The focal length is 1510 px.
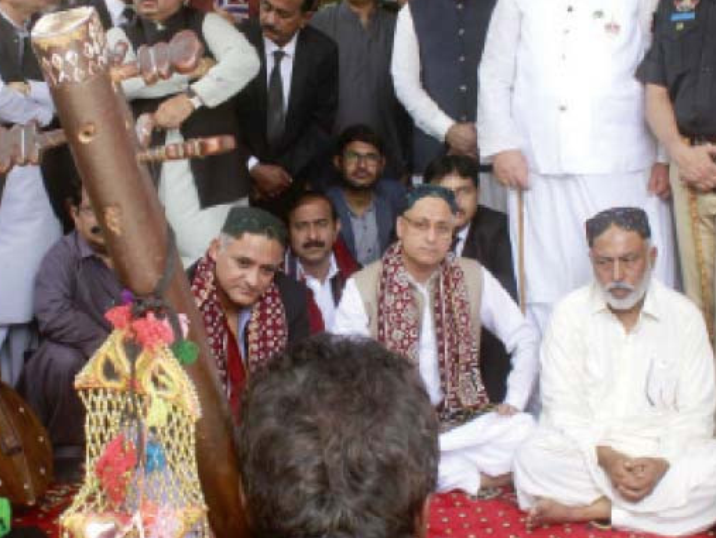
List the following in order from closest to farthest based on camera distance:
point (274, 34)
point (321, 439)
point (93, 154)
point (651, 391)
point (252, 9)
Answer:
1. point (321, 439)
2. point (93, 154)
3. point (651, 391)
4. point (274, 34)
5. point (252, 9)

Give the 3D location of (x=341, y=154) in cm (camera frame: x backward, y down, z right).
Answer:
(-594, -45, -7)

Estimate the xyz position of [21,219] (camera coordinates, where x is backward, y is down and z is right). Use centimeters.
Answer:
(-541, -18, -121)

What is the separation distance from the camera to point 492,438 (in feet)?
16.4

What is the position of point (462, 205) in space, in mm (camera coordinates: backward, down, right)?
(-5617, -236, 388)

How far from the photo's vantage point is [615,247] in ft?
15.9

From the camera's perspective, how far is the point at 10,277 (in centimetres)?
537

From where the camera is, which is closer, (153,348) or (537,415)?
(153,348)

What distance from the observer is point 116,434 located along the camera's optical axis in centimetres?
233

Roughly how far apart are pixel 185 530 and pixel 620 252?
2.87 m

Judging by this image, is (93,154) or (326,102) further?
(326,102)

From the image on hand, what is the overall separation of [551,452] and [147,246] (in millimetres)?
2670

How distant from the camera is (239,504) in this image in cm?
238

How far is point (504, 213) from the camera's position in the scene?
19.1 ft

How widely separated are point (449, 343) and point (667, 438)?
86 centimetres

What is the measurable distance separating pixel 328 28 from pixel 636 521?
9.37 feet

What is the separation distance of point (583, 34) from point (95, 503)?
11.5ft

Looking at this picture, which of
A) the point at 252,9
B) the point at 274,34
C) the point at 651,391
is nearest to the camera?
the point at 651,391

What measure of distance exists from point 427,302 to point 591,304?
0.60 m

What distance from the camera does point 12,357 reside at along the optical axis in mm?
5496

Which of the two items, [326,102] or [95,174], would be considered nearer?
[95,174]

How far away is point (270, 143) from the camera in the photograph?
19.8ft

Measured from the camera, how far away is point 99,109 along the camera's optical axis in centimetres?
212
